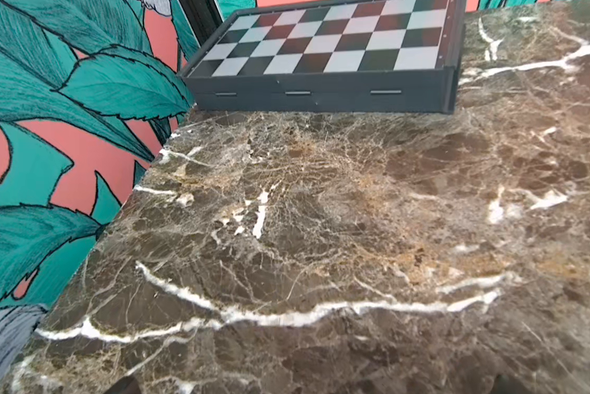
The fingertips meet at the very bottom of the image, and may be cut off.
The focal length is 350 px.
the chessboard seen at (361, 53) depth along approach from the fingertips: 23.6 cm
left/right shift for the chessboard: Right 3.9 cm
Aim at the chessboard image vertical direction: Up
